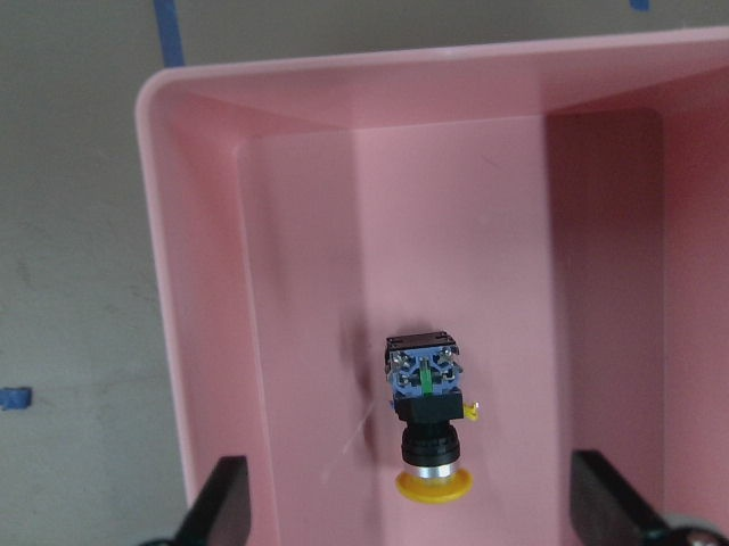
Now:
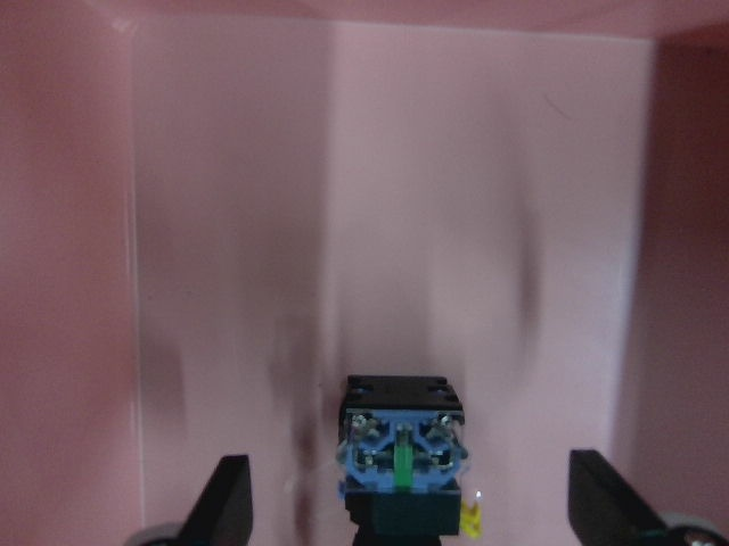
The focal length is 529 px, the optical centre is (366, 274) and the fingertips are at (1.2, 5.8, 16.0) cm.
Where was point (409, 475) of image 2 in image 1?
[430, 385]
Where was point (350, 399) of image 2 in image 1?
[390, 347]
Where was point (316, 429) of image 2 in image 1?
[370, 374]
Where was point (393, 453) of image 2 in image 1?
[419, 374]
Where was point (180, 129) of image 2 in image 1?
[269, 203]
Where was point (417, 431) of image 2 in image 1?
[432, 360]
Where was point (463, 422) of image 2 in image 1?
[458, 353]
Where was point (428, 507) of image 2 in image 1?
[444, 403]
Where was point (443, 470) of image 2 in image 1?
[450, 380]
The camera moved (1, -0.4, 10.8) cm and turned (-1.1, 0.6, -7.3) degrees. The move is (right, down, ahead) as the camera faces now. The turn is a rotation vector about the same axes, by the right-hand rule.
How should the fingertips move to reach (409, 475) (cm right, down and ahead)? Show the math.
In image 1: (430, 385)
Lens distortion: small
Corrected for the turn = (430, 385) rotated by (1.1, -0.6, 7.3) degrees = (410, 381)
Parallax in y = 381 − 475 = -94 px
Pixels from centre = 381 − 274 = 107 px
Depth = (focal length × move down − pixels from centre × move ahead) ÷ parallax = (529 × (-0.4) − 107 × 10.8) ÷ (-94) = (-211.6 − 1155.6) ÷ (-94) = -1367.2 ÷ (-94) = 14.5 cm
Right of the camera = (x − centre x) × depth ÷ focal length = (409 − 366) × 14.5 ÷ 529 = 1.2 cm
Down from the camera = (y − centre y) × depth ÷ focal length = (475 − 274) × 14.5 ÷ 529 = 5.5 cm
From the fingertips = (right, down, depth) − fingertips = (1.2, 5.5, 14.5) − (1.2, 5.8, 16.0) = (0.0, -0.3, -1.5) cm
Between the fingers? yes
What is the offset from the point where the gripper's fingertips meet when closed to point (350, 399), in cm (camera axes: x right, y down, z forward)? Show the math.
In image 1: (390, 347)
Lens distortion: small
Corrected for the turn = (390, 347) rotated by (1.1, -0.6, 7.3) degrees = (376, 339)
Parallax in y = 339 − 399 = -60 px
Pixels from centre = 339 − 274 = 65 px
Depth = (focal length × move down − pixels from centre × move ahead) ÷ parallax = (529 × (-0.4) − 65 × 10.8) ÷ (-60) = (-211.6 − 702) ÷ (-60) = -913.6 ÷ (-60) = 15.2 cm
Right of the camera = (x − centre x) × depth ÷ focal length = (350 − 366) × 15.2 ÷ 529 = -0.5 cm
Down from the camera = (y − centre y) × depth ÷ focal length = (399 − 274) × 15.2 ÷ 529 = 3.6 cm
From the fingertips = (right, down, depth) − fingertips = (-0.5, 3.6, 15.2) − (1.2, 5.8, 16.0) = (-1.7, -2.2, -0.8) cm
Between the fingers? no
